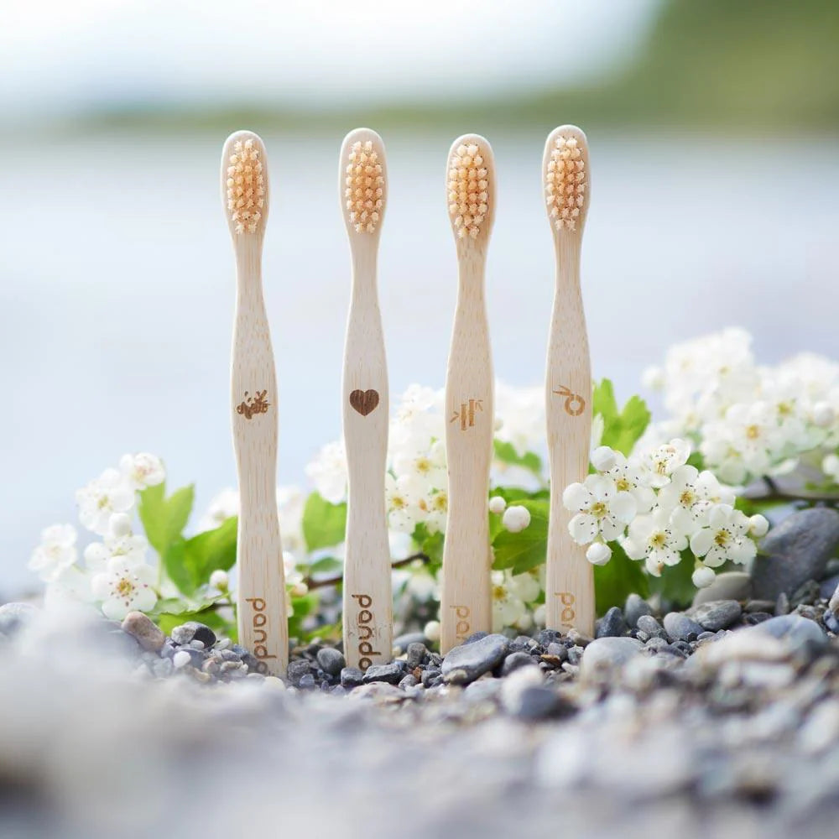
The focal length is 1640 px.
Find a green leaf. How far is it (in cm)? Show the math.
Position in the image: (523, 541)
Endpoints: (506, 568), (548, 502)
Size in pixels = √((548 − 506)² + (568 − 502)²) = 78 px
True size ≈ 2.1 cm
Distance from the camera = focal length × true size ÷ size in pixels = 1640 × 2.1 ÷ 78 = 44.2 cm
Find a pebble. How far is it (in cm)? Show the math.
Position in the image: (474, 659)
Endpoints: (443, 674), (508, 641)
Size in pixels = √((508 − 443)² + (674 − 641)²) = 73 px
True size ≈ 1.8 cm
Distance from the camera = focal length × true size ÷ size in pixels = 1640 × 1.8 ÷ 73 = 40.4 cm
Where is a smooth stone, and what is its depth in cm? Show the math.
Position in the image: (793, 632)
Endpoints: (743, 630), (826, 638)
Size in pixels = √((826 − 743)² + (638 − 630)²) = 83 px
True size ≈ 1.9 cm
Distance from the camera = focal length × true size ÷ size in pixels = 1640 × 1.9 ÷ 83 = 37.5 cm
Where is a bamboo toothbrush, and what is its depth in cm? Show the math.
Position in the image: (255, 412)
Endpoints: (242, 131), (268, 672)
Size in pixels = √((268 − 242)² + (672 − 131)²) = 542 px
True size ≈ 13.4 cm
Distance from the camera = focal length × true size ÷ size in pixels = 1640 × 13.4 ÷ 542 = 40.5 cm
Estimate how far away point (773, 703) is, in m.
0.323
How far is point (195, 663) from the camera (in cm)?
39.1
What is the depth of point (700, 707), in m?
0.326
